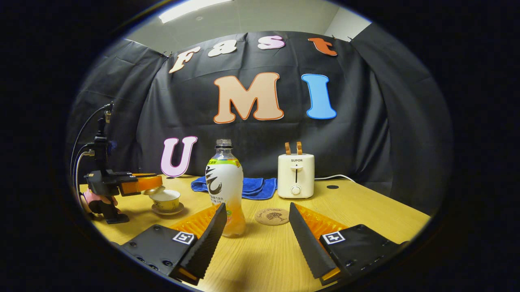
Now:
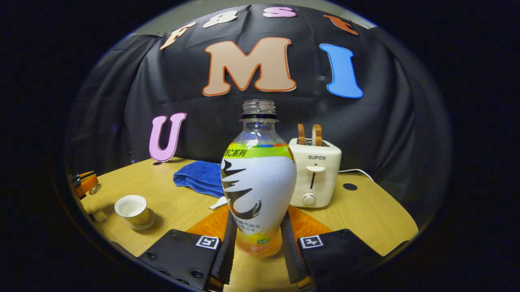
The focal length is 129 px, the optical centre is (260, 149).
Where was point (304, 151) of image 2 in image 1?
[288, 158]
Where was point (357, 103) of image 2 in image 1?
[332, 122]
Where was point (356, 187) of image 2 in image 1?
[337, 187]
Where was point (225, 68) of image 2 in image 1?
[230, 100]
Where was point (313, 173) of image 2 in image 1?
[296, 171]
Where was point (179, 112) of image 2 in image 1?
[190, 136]
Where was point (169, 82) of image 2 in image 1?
[181, 108]
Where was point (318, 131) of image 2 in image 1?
[299, 145]
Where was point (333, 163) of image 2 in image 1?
[309, 163]
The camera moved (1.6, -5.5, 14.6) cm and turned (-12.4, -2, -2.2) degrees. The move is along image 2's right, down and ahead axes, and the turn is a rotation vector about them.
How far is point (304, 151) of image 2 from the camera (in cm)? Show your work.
Match in image 1: (288, 158)
Lens distortion: small
Corrected for the turn = (288, 158) rotated by (12.4, 2, 2.2) degrees = (293, 131)
Disparity in y = 131 - 151 = -20 px
Pixels from centre = 131 - 149 = -18 px
Depth = (focal length * move down - pixels from centre * move ahead) / disparity = (129 * (-5.5) - (-18) * 14.6) / (-20) = (-709.5 - (-262.8)) / (-20) = -446.7 / (-20) = 22.3 cm
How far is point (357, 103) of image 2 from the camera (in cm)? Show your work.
Match in image 1: (332, 122)
Lens distortion: too large to triangulate
Depth ≈ 35.2 cm
